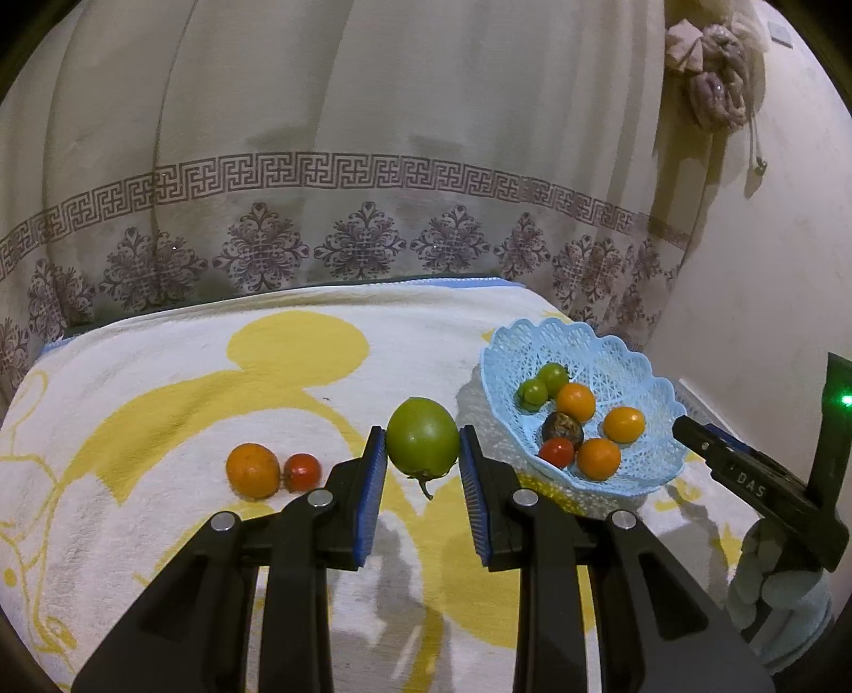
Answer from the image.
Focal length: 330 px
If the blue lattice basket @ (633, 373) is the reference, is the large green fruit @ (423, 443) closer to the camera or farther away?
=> closer
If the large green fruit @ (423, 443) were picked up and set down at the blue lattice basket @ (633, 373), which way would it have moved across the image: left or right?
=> right
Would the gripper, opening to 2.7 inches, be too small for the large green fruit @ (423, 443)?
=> no
